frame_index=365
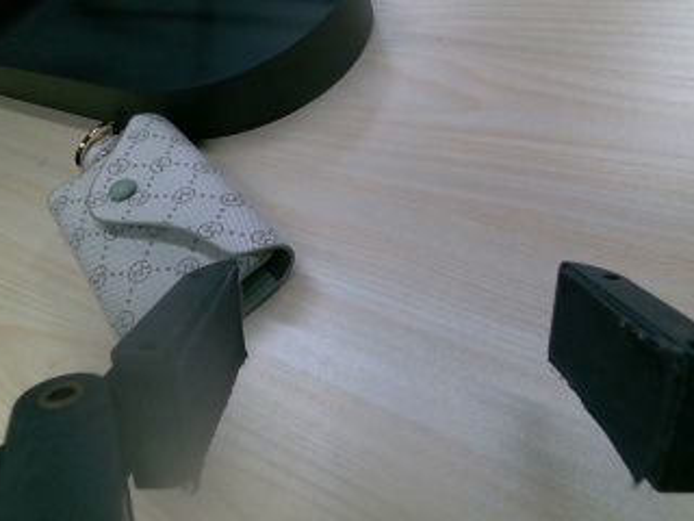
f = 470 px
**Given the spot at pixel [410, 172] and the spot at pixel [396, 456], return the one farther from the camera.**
The spot at pixel [410, 172].

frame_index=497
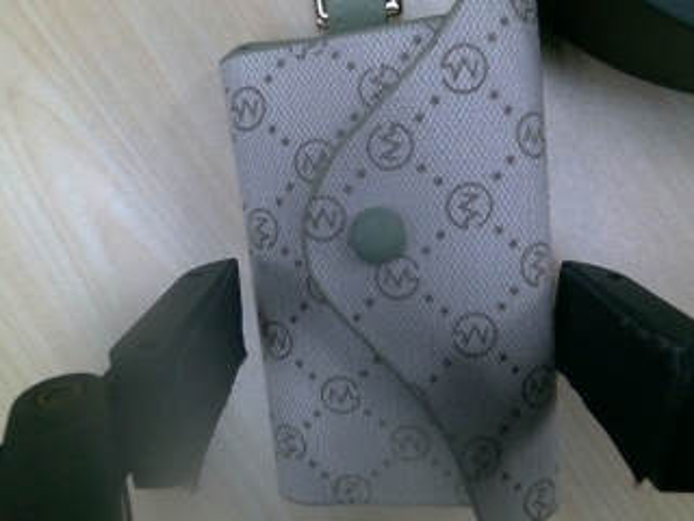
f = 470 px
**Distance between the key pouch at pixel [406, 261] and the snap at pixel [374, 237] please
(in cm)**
Approx. 0.8 centimetres.

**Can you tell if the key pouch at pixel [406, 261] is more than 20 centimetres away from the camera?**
No.

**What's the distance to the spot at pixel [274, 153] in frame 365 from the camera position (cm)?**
Approx. 21.3 centimetres.

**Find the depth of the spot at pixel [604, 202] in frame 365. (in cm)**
Approx. 16.3 centimetres.

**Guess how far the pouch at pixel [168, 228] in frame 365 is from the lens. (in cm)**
Approx. 16.8 centimetres.

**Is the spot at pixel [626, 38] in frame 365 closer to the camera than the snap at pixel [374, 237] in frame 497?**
No.

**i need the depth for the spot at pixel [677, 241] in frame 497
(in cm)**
Approx. 10.6 centimetres.

